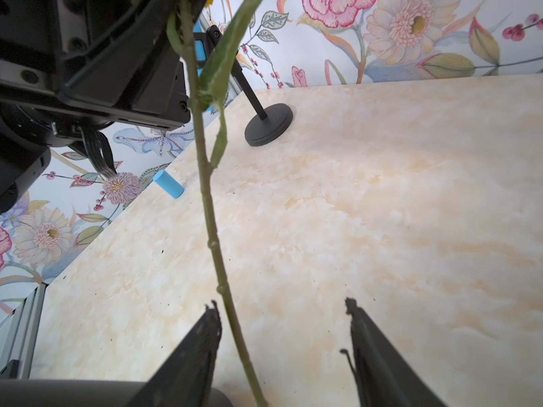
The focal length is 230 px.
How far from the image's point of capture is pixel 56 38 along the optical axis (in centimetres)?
10.1

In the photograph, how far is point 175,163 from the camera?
62.4 cm

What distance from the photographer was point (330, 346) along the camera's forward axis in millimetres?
194

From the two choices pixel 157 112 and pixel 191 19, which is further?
pixel 157 112

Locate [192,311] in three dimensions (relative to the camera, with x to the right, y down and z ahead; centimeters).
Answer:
(-9.8, 12.6, 29.6)

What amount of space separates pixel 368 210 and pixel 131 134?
0.64 metres

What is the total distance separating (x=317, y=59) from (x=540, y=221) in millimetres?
430

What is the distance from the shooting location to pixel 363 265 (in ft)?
0.71

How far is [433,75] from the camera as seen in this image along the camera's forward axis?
333 millimetres

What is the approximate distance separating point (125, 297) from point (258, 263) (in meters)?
0.25

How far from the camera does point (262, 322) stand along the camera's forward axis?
238mm

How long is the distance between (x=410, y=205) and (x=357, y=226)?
5.6 cm

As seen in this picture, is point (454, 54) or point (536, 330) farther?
point (454, 54)

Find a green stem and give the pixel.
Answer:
(212,240)

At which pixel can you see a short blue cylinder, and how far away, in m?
[169,183], 0.487 m

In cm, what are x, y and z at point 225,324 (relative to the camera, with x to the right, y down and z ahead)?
(-5.0, 12.5, 26.0)

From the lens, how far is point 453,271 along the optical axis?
177 mm

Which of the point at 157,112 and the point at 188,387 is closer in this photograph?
the point at 188,387

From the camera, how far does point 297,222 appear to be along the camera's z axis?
290 millimetres
